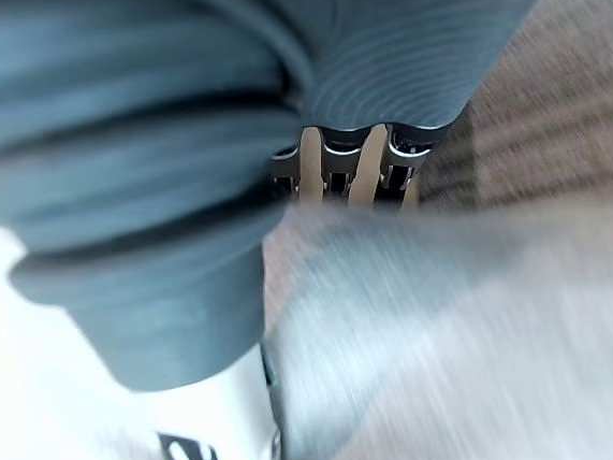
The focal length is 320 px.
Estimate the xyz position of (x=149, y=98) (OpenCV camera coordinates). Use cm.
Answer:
(-2.2, -1.8, 4.7)

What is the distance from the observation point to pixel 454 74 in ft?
0.268

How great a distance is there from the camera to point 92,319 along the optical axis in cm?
6.0

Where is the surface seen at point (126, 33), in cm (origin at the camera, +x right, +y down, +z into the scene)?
(-2.2, -2.3, 4.0)

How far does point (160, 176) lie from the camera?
52mm

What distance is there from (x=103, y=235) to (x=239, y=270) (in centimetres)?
2.5

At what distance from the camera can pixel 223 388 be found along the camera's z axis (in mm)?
71

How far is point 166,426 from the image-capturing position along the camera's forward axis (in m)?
0.069

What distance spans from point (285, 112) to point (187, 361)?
0.054 metres

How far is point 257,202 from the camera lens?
6.4 centimetres

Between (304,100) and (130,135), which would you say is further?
(304,100)

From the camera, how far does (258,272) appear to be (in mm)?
73

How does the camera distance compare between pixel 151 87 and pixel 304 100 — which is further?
pixel 304 100

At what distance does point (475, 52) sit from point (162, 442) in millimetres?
113

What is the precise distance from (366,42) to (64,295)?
0.073 meters

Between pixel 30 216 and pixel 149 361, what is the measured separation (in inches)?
1.33

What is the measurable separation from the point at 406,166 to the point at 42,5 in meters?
0.126

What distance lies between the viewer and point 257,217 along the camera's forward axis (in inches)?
2.50

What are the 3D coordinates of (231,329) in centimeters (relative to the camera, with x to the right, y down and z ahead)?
(-1.6, 2.1, 6.9)

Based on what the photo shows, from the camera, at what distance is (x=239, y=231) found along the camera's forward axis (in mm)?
61
